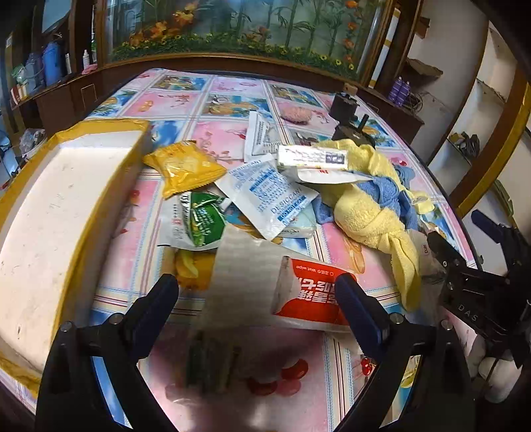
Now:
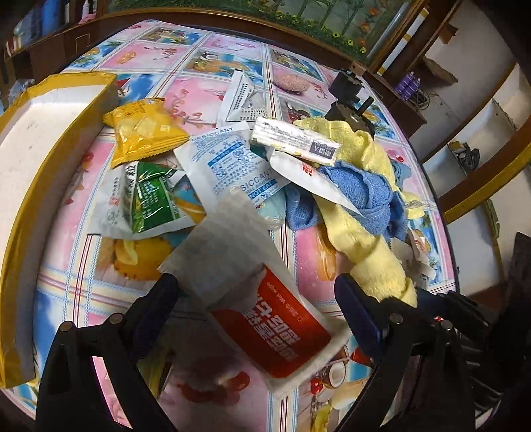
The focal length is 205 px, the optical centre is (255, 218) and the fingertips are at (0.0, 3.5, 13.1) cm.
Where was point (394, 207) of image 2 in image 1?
[403, 203]
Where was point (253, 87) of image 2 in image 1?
[268, 124]
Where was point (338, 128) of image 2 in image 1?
[344, 145]
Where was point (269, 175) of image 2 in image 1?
[299, 193]
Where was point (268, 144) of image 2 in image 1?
[293, 165]
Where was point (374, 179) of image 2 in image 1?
[382, 180]
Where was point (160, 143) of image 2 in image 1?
[204, 176]
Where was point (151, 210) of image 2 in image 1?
[209, 228]
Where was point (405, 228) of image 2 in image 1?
[416, 221]
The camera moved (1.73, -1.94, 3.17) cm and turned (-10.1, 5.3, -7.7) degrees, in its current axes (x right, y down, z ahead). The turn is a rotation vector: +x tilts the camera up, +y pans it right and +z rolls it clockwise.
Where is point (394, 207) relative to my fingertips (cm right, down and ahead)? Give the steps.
Match in image 1: (403, 203)
Lens distortion: too large to triangulate
Depth by eye ≈ 16.9 cm
Right of the camera ≈ 13.8 cm
Down from the camera ≈ -1.0 cm
From the fingertips = (right, down, depth) − fingertips = (13.8, -1.0, 16.9) − (0.0, 3.5, 13.1) = (13.8, -4.5, 3.8) cm
Is that point where the fingertips would close? no
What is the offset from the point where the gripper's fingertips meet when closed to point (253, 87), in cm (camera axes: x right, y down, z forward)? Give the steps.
Match in image 1: (268, 124)
Lens distortion: too large to triangulate
Depth by eye ≈ 19.4 cm
Right of the camera ≈ -0.2 cm
Down from the camera ≈ -14.4 cm
From the fingertips = (right, down, depth) − fingertips = (-0.2, -14.4, 19.4) − (0.0, 3.5, 13.1) = (-0.2, -17.9, 6.3) cm
Is that point where the fingertips would close? no
